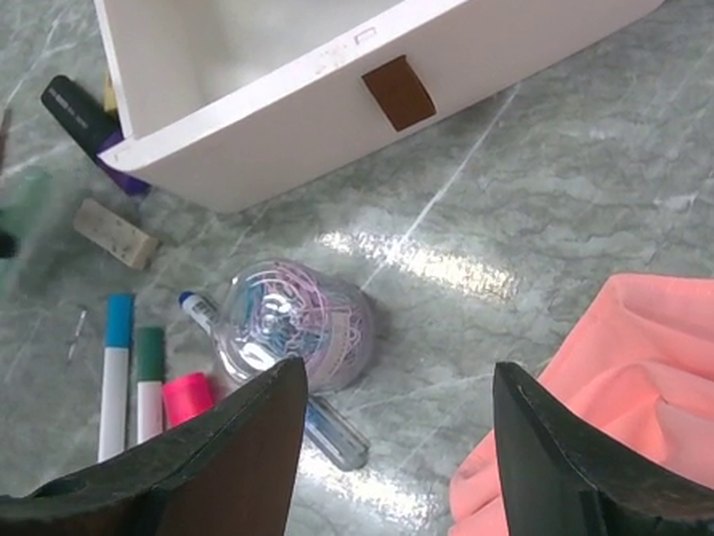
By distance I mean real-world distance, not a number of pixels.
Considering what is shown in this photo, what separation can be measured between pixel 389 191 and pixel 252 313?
0.093 m

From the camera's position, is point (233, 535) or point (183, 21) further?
point (183, 21)

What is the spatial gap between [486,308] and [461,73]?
108 mm

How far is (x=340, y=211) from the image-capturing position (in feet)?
1.092

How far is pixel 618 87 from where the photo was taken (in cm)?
28.6

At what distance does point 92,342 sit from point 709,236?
33.7cm

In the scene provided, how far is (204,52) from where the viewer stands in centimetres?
38.8

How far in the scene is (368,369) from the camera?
311 mm

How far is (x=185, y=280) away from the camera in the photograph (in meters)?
0.365

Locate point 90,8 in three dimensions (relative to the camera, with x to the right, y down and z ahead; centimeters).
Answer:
(-17.3, -16.9, 43.6)

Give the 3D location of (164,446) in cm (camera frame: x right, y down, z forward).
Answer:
(-2.8, 2.6, 9.4)

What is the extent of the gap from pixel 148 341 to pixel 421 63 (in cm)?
21.0

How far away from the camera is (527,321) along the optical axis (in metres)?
0.283

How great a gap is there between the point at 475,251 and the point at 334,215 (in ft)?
0.259

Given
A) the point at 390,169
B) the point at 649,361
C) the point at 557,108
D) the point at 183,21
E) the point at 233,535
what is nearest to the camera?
the point at 233,535

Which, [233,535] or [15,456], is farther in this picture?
[15,456]

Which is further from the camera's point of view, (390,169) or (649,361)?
(390,169)

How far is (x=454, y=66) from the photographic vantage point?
0.279 m

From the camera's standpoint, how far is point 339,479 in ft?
1.004

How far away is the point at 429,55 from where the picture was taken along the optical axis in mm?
266

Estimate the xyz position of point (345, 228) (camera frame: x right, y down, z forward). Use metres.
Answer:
(-0.005, -0.020, 0.330)

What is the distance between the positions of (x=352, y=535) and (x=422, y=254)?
0.140 meters

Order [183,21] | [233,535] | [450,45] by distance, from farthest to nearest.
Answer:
[183,21], [450,45], [233,535]
